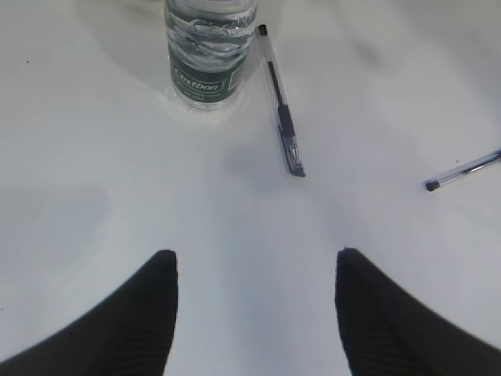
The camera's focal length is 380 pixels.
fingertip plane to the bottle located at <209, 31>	15.2 centimeters.
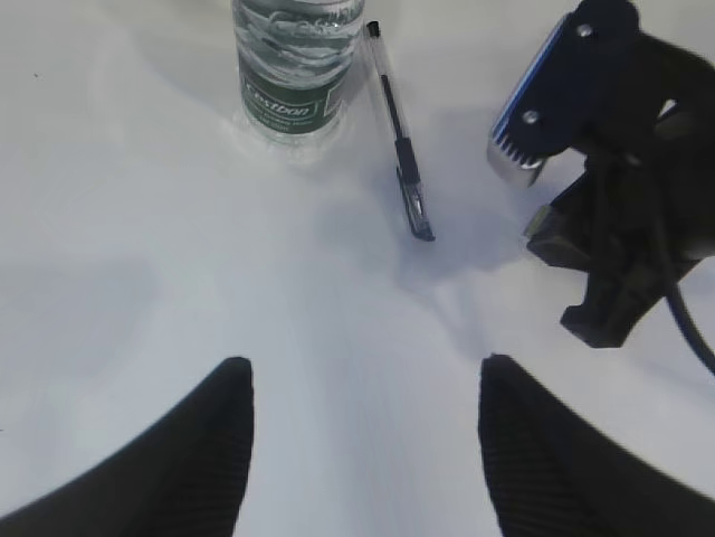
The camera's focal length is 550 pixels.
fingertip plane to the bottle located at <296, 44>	15.5 centimeters.
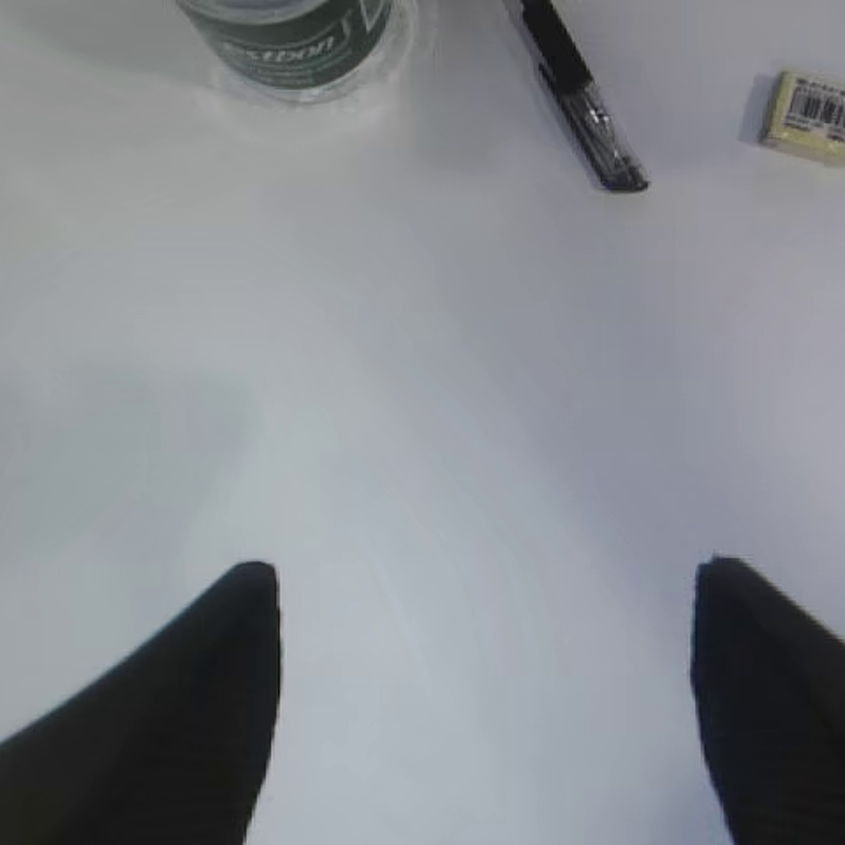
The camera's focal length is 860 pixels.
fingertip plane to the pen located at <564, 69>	19.7 centimeters.
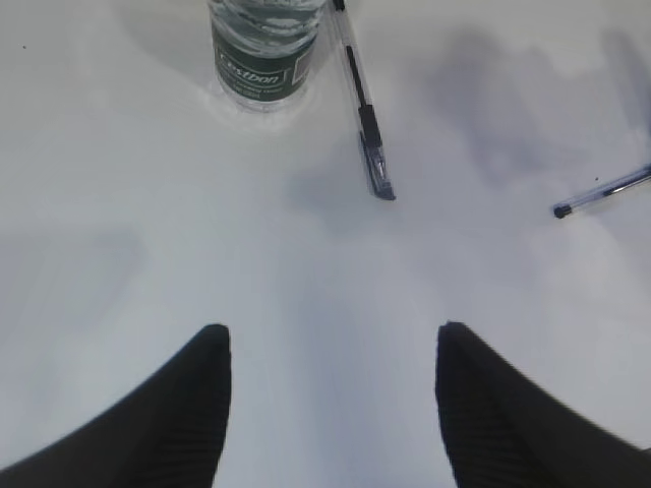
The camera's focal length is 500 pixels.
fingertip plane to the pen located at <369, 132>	24.1 centimeters.
